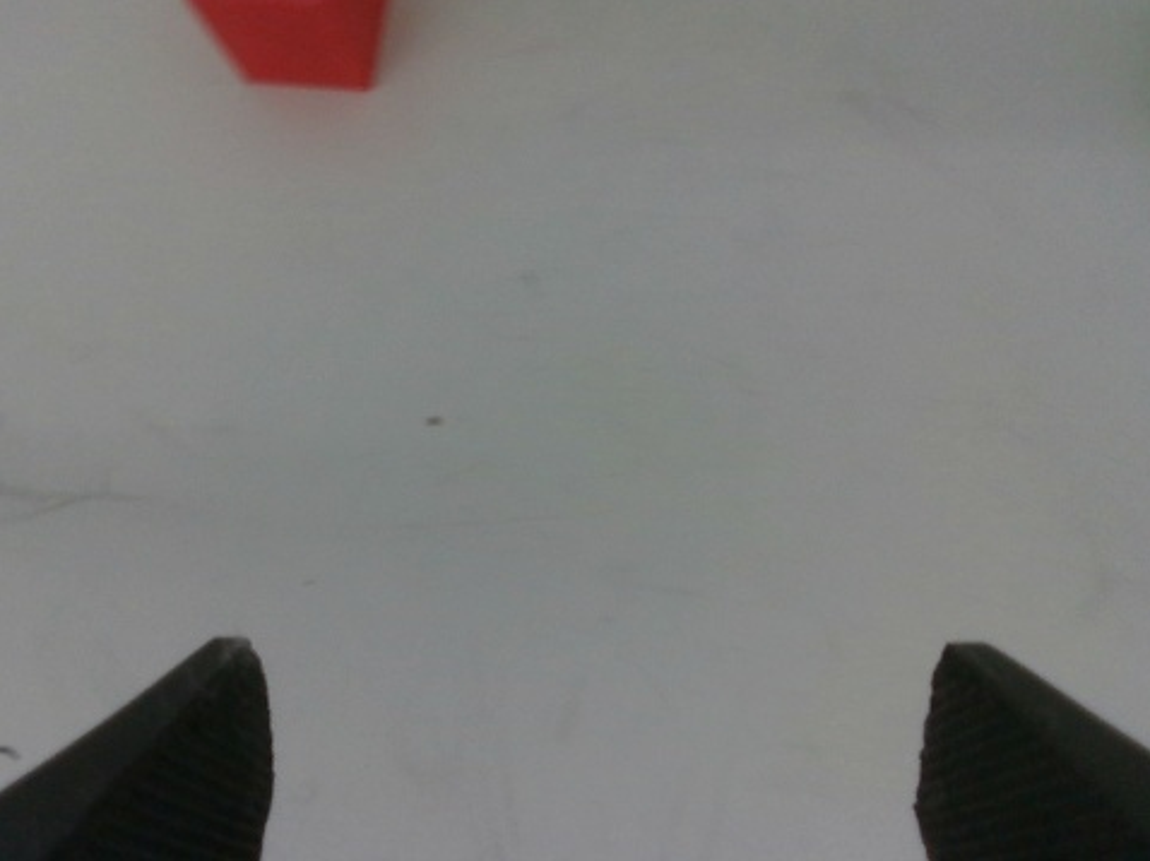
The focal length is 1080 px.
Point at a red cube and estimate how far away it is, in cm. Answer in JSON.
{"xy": [299, 39], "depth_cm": 38.1}
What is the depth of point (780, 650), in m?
0.329
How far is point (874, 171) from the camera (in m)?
0.369
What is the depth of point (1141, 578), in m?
0.320
